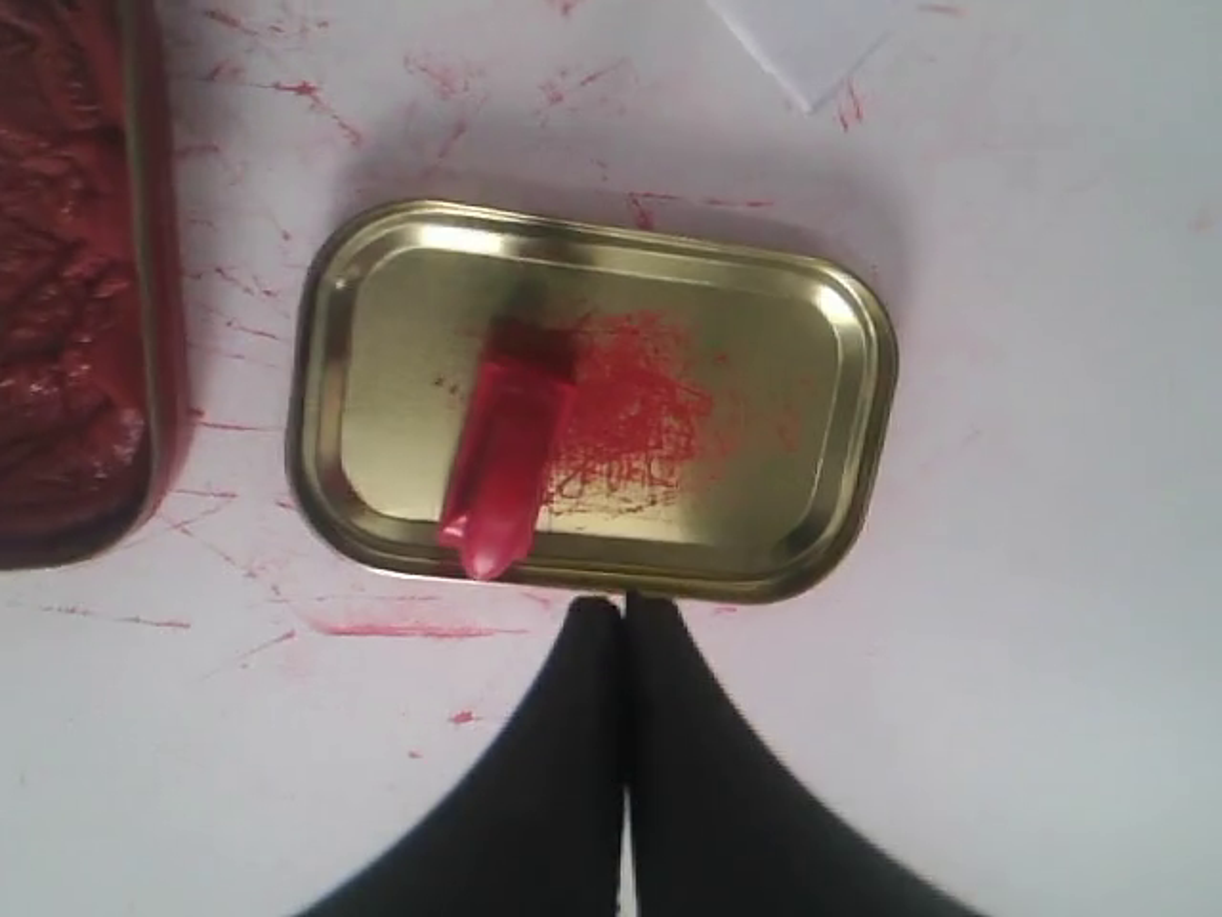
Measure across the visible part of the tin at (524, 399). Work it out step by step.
Actual size ≈ 13.9 cm
Edge pixels: (296, 373), (880, 441)
Apparent size = √((880 − 296)² + (441 − 373)²) = 588 px
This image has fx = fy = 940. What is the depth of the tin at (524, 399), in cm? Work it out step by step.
Depth = focal length × actual size / apparent size = 940 × 13.9 / 588 = 22.2 cm
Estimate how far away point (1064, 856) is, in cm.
26.3
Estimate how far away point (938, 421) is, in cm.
23.4
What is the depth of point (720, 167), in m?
0.217
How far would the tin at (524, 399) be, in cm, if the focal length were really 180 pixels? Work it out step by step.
Depth = focal length × actual size / apparent size = 180 × 13.9 / 588 = 4.3 cm
